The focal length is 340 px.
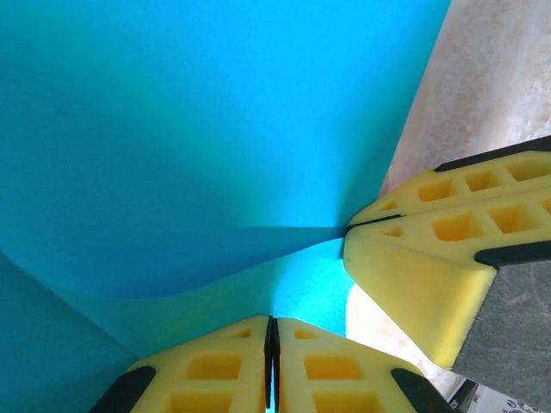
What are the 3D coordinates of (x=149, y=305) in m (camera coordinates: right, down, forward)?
(-0.023, 0.018, 0.065)

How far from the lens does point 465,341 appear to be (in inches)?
3.12

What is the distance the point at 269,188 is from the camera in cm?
7.6

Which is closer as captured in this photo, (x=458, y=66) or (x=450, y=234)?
(x=450, y=234)

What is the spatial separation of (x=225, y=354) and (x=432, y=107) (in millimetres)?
103

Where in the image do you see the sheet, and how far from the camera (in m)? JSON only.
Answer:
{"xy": [172, 130], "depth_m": 0.057}

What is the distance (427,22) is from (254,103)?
0.066 metres

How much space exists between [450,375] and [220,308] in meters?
0.338

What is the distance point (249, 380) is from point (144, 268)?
0.092 feet

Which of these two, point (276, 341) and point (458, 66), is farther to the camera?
point (458, 66)

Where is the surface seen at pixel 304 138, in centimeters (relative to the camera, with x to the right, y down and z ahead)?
(0.8, -1.6, 7.8)

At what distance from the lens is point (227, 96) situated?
61 mm

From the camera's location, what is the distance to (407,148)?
0.114 m

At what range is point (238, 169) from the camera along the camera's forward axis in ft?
0.225

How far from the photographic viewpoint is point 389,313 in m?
0.095

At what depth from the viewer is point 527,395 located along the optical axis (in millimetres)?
83

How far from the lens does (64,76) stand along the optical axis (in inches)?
1.75

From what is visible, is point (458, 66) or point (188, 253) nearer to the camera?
point (188, 253)
